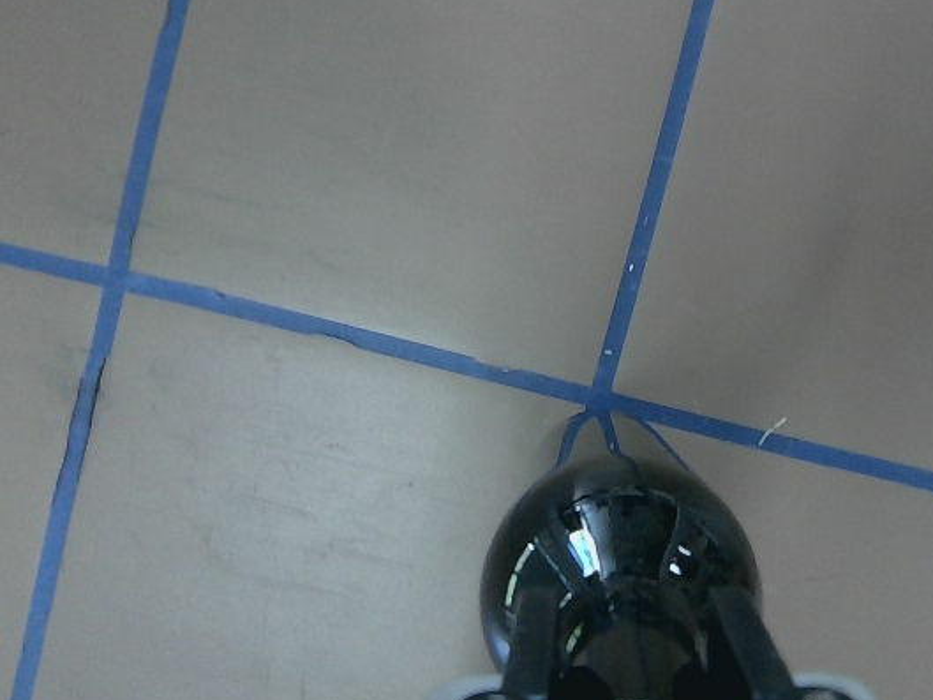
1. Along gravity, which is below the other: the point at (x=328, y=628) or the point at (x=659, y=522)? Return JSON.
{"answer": "point at (x=328, y=628)"}
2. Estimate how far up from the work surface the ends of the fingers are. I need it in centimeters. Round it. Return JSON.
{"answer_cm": 24}
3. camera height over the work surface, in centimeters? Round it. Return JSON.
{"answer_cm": 40}
